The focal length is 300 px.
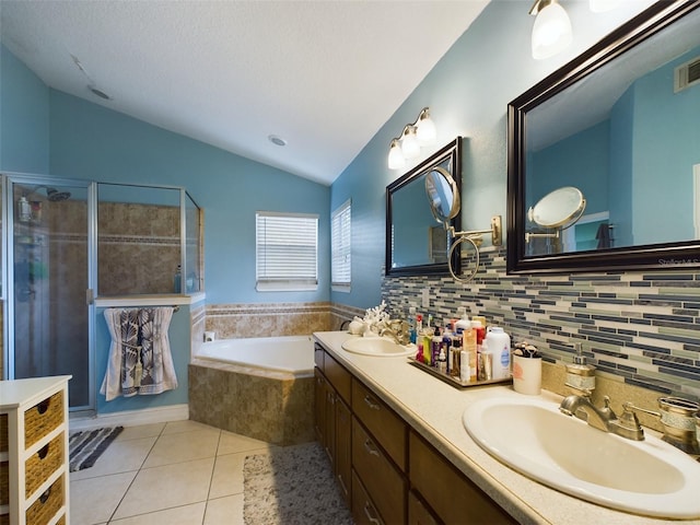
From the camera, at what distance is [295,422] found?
2.20 metres

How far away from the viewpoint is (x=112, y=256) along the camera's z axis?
3.01 meters

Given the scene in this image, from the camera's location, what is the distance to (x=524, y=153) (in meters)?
1.11

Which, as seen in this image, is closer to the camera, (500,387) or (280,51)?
(500,387)

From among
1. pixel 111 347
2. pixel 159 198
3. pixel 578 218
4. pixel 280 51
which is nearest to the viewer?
pixel 578 218

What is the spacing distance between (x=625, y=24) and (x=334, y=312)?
3.22 meters

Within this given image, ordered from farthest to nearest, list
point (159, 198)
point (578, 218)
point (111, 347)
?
point (159, 198), point (111, 347), point (578, 218)

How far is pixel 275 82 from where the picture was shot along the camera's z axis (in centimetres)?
207

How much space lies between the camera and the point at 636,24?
0.78 meters

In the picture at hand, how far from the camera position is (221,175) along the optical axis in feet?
11.6

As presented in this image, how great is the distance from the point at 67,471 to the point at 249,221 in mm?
2686

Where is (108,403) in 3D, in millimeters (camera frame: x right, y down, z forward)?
(-2007, 1169, 2486)

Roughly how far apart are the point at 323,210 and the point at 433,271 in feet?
7.98

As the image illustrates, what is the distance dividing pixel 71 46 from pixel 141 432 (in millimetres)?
3046

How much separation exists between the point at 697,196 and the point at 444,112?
1.18m

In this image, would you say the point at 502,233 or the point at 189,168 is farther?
the point at 189,168

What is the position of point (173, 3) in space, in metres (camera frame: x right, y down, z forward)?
(-0.97, -1.42, 1.64)

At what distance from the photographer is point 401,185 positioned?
2.04m

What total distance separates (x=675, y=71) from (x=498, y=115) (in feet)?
1.93

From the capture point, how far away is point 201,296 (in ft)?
10.3

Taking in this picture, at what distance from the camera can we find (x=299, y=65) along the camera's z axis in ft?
6.09

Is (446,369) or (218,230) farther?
(218,230)

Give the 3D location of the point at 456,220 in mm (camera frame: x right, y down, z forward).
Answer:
(531, -210, 1488)
